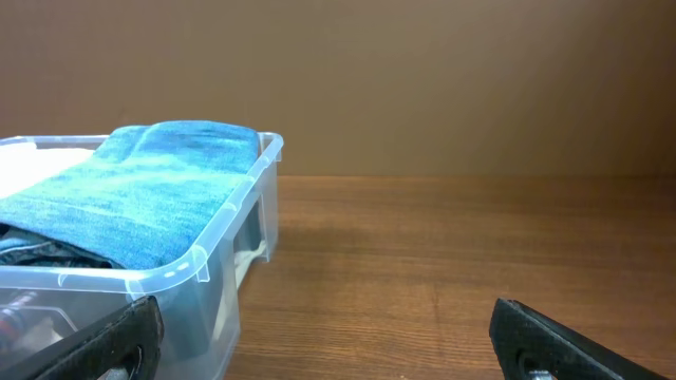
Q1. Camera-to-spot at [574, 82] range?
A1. Roughly 53.0 cm.

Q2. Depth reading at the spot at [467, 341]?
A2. Roughly 30.2 cm.

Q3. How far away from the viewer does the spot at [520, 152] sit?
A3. Roughly 58.8 cm.

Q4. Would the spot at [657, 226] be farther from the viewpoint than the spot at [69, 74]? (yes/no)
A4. No.

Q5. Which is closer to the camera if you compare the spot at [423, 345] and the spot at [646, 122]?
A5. The spot at [423, 345].

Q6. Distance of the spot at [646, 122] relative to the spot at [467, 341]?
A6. Roughly 51.6 cm.

